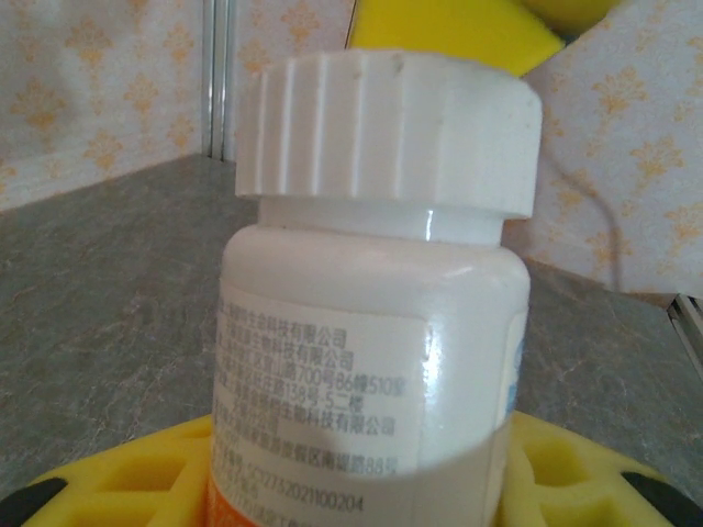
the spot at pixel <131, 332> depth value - 34 cm
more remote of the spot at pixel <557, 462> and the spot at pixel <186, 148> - the spot at pixel <186, 148>
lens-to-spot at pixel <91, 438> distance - 25 cm
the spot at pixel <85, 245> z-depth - 42 cm
